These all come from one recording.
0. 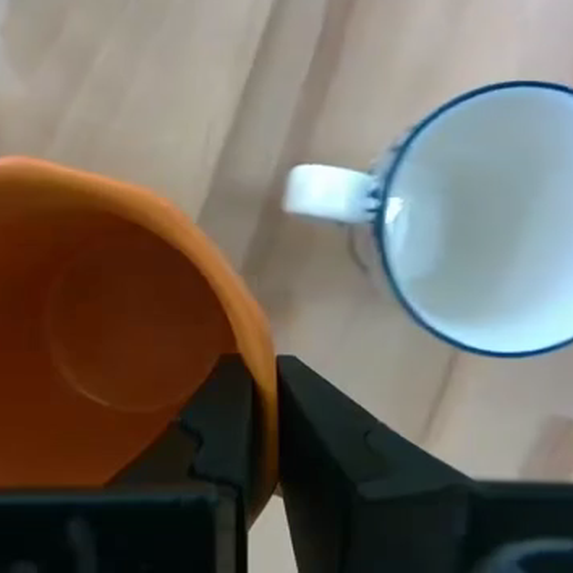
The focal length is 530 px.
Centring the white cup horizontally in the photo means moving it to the left.
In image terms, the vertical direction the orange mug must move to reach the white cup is up.
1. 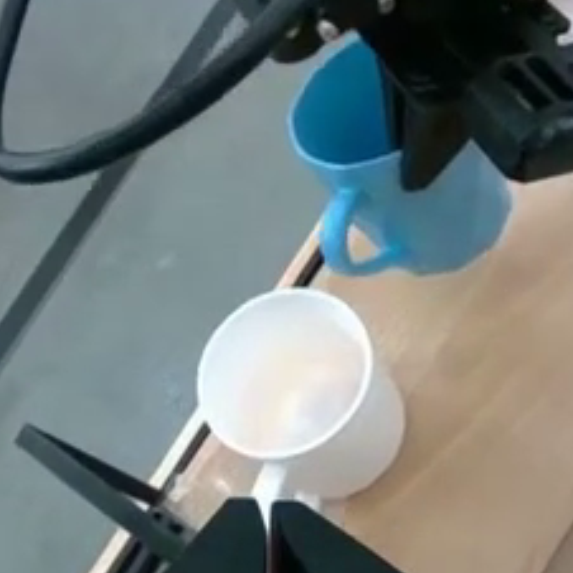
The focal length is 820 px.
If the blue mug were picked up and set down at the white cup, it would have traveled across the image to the left.
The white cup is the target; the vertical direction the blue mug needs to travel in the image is down.
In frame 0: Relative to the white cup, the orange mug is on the left in the image.
